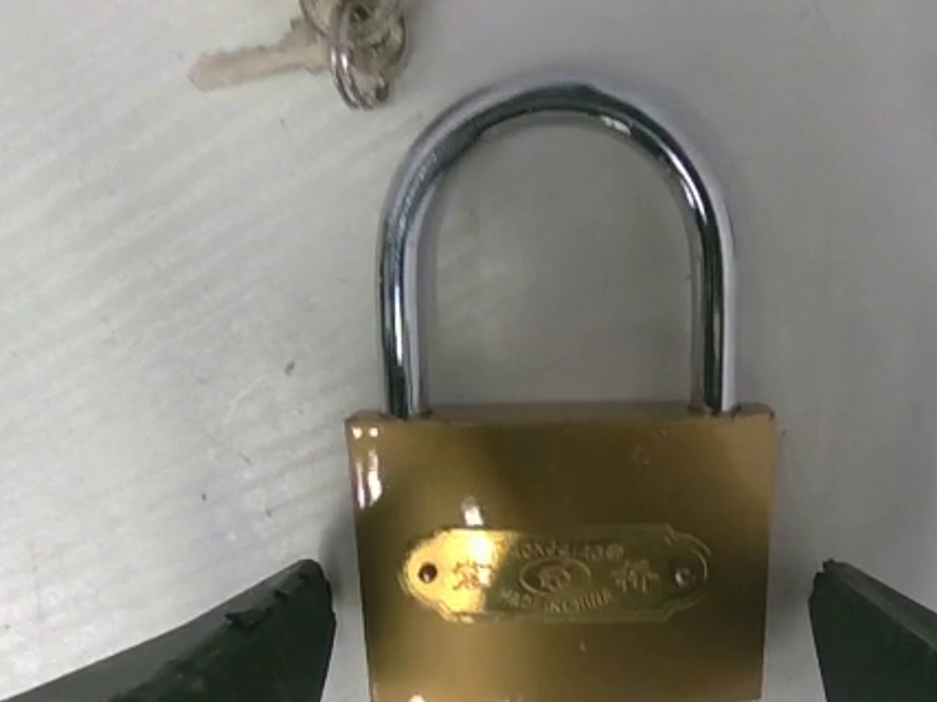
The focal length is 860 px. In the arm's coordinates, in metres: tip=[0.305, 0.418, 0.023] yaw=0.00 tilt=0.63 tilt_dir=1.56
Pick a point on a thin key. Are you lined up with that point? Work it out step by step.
Thin key: pixel (303, 53)
Spot straight below the gripper: (574, 578)
Offset right in the image ≈ -0.041 m
Offset up in the image ≈ 0.084 m
Image right, in the arm's axes = (cos(yaw), sin(yaw)) = (cos(0.00), sin(0.00)) = (1.000, 0.000)
Image up, in the arm's axes = (-sin(yaw), cos(yaw)) = (0.000, 1.000)
Move = offset right × image right + offset up × image up = -0.041 × (1.000, 0.000) + 0.084 × (0.000, 1.000) = (-0.041, 0.084) m
Target = tip + move = (0.305, 0.418) + (-0.041, 0.084) = (0.264, 0.502) m
Distance to move = √((-0.041)² + 0.084²) = 0.093 m
Lined up (within 0.02 m)? 0.093 ≥ 0.02, so no
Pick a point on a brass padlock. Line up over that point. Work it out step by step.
Brass padlock: pixel (567, 558)
Spot straight below the gripper: (574, 578)
Offset right in the image ≈ -0.001 m
Offset up in the image ≈ 0.009 m
Image right, in the arm's axes = (cos(yaw), sin(yaw)) = (cos(0.00), sin(0.00)) = (1.000, 0.000)
Image up, in the arm's axes = (-sin(yaw), cos(yaw)) = (0.000, 1.000)
Move = offset right × image right + offset up × image up = -0.001 × (1.000, 0.000) + 0.009 × (0.000, 1.000) = (-0.001, 0.009) m
Target = tip + move = (0.305, 0.418) + (-0.001, 0.009) = (0.304, 0.427) m
Distance to move = √((-0.001)² + 0.009²) = 0.009 m
Lined up before the move (within 0.02 m)? 0.009 < 0.02, so yes
